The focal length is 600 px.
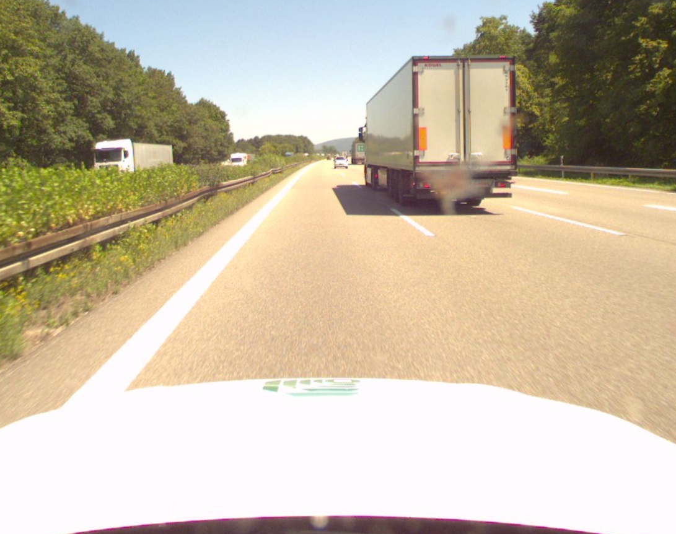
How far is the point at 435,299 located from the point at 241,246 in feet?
15.1

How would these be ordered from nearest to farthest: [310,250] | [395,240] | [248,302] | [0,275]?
[0,275] < [248,302] < [310,250] < [395,240]

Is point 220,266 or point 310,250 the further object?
point 310,250

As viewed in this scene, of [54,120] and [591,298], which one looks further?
[54,120]

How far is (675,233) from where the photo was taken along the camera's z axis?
1166cm

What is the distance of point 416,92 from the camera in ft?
46.9

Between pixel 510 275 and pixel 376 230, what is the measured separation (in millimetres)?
4864

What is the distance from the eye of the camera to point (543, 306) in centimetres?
635

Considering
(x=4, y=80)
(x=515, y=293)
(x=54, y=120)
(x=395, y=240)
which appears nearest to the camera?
(x=515, y=293)

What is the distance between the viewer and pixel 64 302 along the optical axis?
20.5 feet

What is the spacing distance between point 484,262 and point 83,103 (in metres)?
68.8

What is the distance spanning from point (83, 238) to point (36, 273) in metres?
1.29

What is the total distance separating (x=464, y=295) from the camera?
676 cm

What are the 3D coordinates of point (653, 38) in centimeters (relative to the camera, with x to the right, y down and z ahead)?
(1878, -1353, 3516)

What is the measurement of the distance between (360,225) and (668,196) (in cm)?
1305

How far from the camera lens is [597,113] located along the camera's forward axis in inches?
1666

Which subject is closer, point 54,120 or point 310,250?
point 310,250

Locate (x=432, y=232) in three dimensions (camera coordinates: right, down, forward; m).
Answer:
(1.81, -0.72, 12.03)

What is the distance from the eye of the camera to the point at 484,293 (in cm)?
683

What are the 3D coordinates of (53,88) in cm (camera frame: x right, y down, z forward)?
(-2943, -1792, 5810)

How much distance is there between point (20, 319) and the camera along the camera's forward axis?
5.10m

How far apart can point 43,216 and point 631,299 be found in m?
6.06

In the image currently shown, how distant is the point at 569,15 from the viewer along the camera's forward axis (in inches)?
1894
